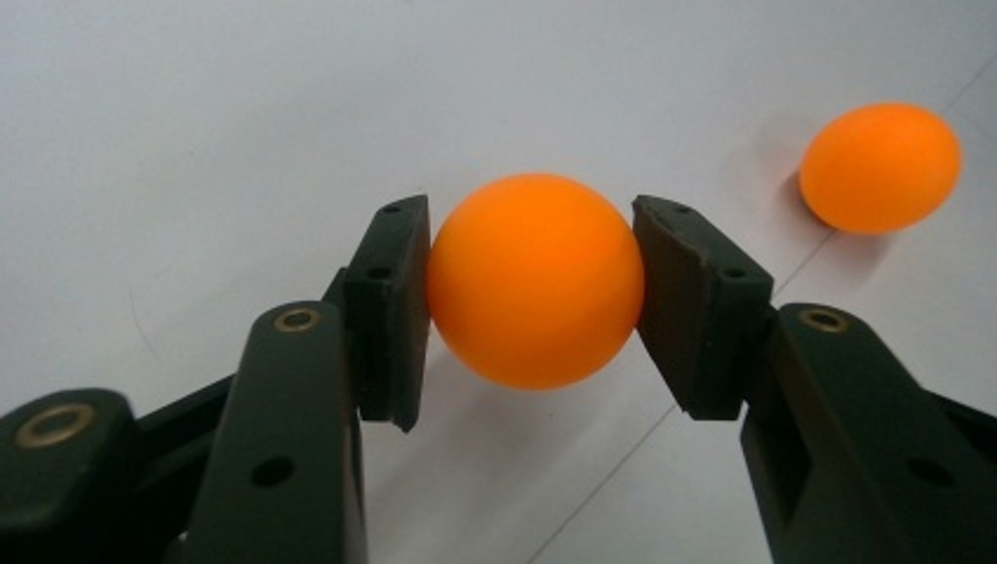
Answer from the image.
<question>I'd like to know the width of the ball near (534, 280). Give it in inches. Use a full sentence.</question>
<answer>To fit around the ball near (534, 280), the fingers should spread 1.6 inches.</answer>
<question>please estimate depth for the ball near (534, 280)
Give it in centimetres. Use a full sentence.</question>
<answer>The camera sees the ball near (534, 280) at a depth of 8.5 centimetres.</answer>
